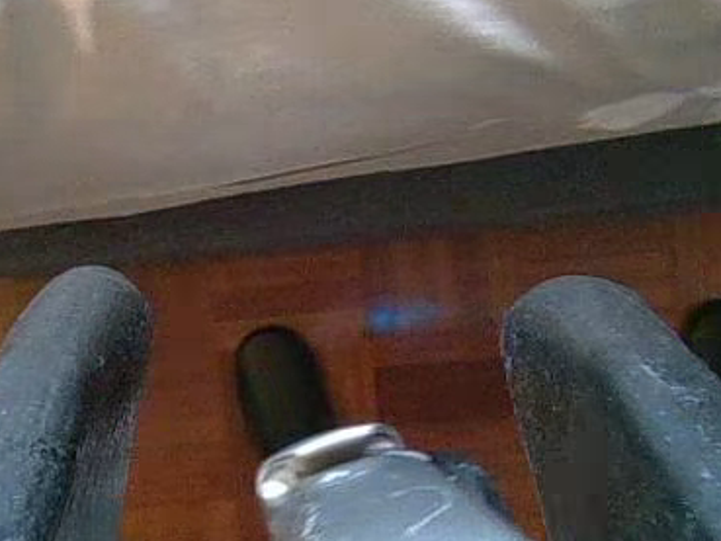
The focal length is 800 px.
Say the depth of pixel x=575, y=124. 0.282 m
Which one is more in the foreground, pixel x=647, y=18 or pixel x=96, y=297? pixel x=96, y=297
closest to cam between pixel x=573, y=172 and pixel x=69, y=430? pixel x=69, y=430
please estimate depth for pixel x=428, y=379 0.709 m
